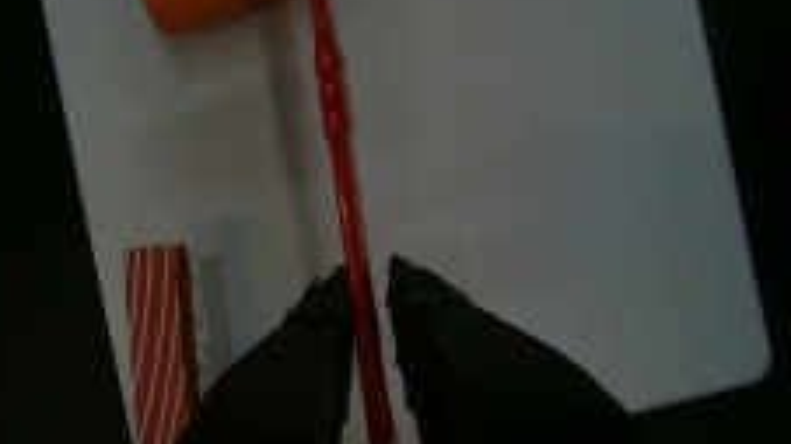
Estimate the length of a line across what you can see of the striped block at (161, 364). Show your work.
Physical size ≈ 2.6 cm
Opposite edges: (131, 367), (193, 362)
Size in the image = √((193 − 131)² + (367 − 362)²) = 62 px
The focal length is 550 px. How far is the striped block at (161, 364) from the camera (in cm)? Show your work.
Distance from the camera = focal length × physical size ÷ size in the image = 550 × 2.6 ÷ 62 = 23.1 cm
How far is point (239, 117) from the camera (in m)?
0.240
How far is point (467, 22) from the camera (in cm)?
22.2
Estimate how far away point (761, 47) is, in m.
0.204
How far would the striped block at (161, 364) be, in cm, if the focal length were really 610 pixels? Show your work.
Distance from the camera = focal length × physical size ÷ size in the image = 610 × 2.6 ÷ 62 = 25.6 cm
